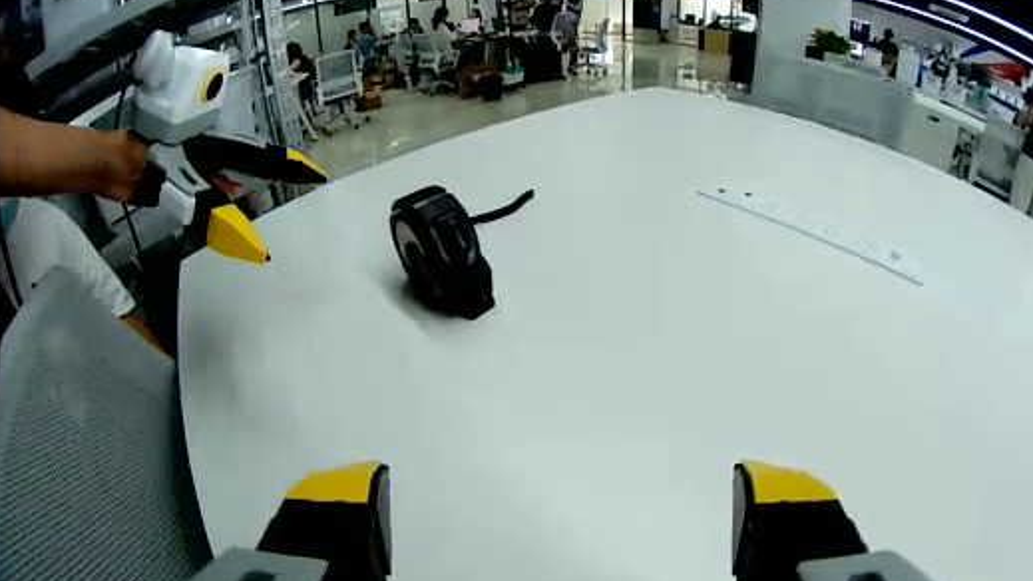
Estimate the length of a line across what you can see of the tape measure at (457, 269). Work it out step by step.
Actual span ≈ 8.4 cm
Endpoints: (456, 315), (460, 203)
Span in the image = √((460 - 456)² + (315 - 203)²) = 112 px
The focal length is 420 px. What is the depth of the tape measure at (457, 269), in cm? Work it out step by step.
Distance = focal length × actual span / span in the image = 420 × 8.4 / 112 = 31.5 cm
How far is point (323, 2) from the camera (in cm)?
447.5
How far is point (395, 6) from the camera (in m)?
5.014
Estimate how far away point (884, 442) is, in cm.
19.6
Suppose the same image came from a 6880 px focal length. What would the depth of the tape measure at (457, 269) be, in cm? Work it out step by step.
Distance = focal length × actual span / span in the image = 6880 × 8.4 / 112 = 516.0 cm
